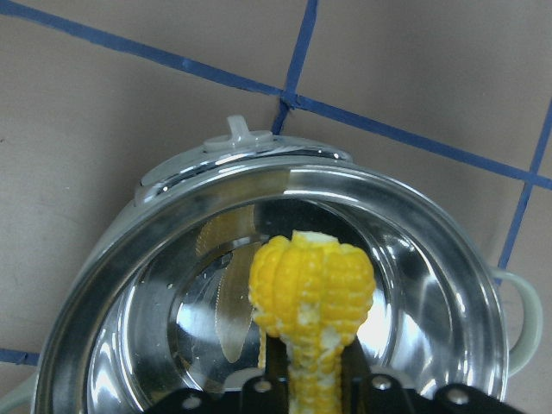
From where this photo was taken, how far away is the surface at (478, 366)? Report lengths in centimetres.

About 22.7 centimetres.

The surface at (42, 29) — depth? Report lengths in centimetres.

About 26.7 centimetres.

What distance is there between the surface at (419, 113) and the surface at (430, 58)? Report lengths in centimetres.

About 4.5 centimetres.

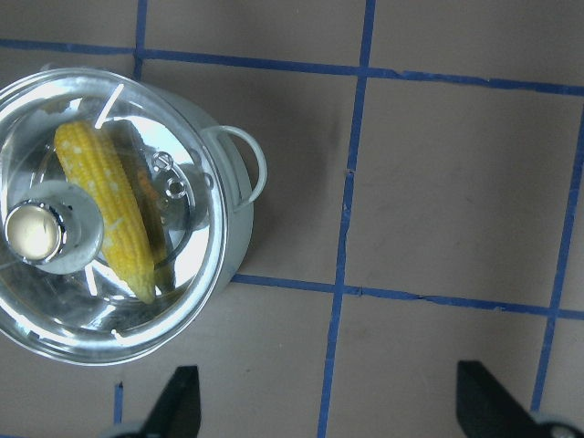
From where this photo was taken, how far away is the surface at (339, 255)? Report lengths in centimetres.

About 47.3 centimetres.

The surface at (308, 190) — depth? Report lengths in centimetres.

About 46.6 centimetres.

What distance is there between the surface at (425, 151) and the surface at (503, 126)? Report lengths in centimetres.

About 8.4 centimetres.

